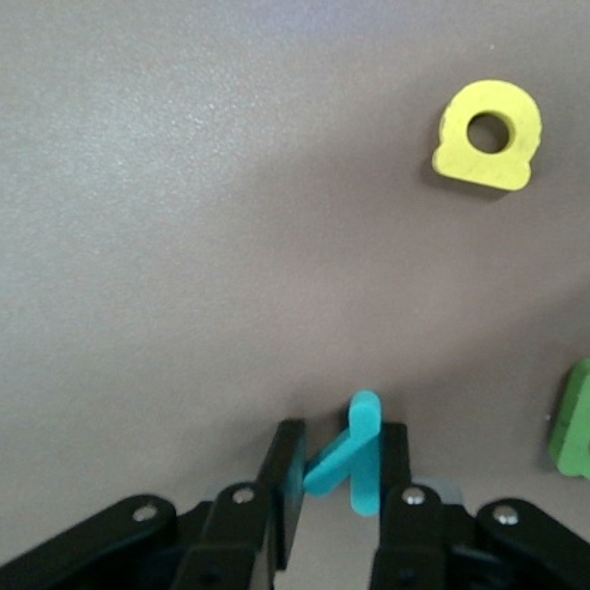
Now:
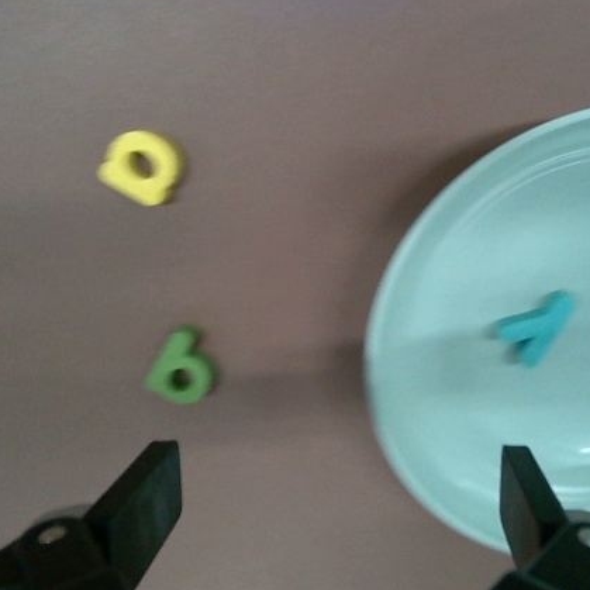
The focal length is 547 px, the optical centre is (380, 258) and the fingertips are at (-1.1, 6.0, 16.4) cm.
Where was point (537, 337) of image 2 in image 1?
out of view
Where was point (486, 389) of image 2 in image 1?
out of view
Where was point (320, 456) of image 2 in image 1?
out of view
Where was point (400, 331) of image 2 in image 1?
out of view
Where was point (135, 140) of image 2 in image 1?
[481, 95]
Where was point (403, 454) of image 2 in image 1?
out of view
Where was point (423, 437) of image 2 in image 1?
out of view
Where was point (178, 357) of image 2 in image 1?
out of view
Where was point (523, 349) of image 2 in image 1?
out of view
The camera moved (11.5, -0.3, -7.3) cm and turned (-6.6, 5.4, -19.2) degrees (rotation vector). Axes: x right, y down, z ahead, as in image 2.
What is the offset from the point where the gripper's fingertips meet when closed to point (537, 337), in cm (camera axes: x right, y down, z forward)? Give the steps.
Match in image 1: out of view, so can't triangulate
Depth: about 22.4 cm
Right of the camera = (x - centre x) * depth / focal length = (537 - 380) * 22.4 / 547 = 6.4 cm
Down from the camera = (y - centre y) * depth / focal length = (337 - 258) * 22.4 / 547 = 3.2 cm
From the fingertips = (right, down, depth) - fingertips = (6.4, 3.2, 22.4) - (-1.1, 6.0, 16.4) = (7.5, -2.8, 6.0) cm
Is that point where the fingertips would close? no
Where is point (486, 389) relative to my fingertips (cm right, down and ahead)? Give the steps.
Match in image 1: out of view, so can't triangulate
Depth: about 23.8 cm
Right of the camera = (x - centre x) * depth / focal length = (486 - 380) * 23.8 / 547 = 4.6 cm
Down from the camera = (y - centre y) * depth / focal length = (389 - 258) * 23.8 / 547 = 5.7 cm
From the fingertips = (right, down, depth) - fingertips = (4.6, 5.7, 23.8) - (-1.1, 6.0, 16.4) = (5.7, -0.3, 7.4) cm
Is that point where the fingertips would close? no
